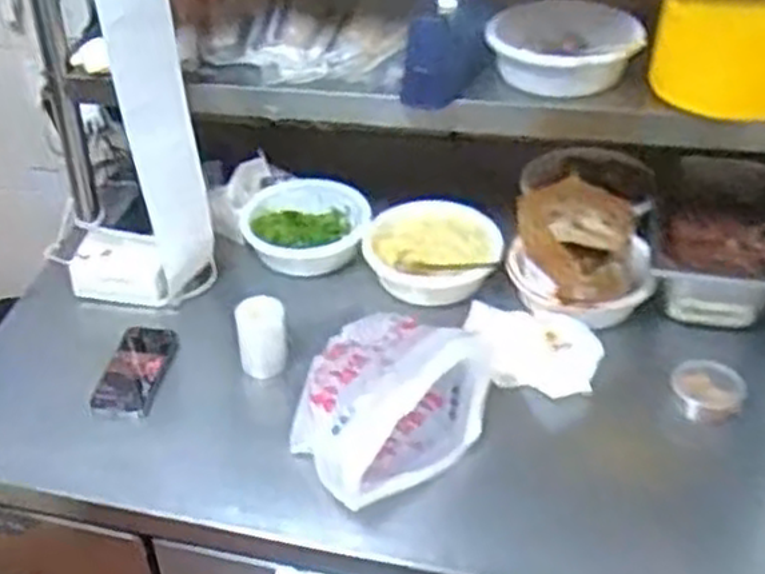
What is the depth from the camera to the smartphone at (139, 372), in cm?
114.3
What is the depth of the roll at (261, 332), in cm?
109.5
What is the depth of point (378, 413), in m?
0.920
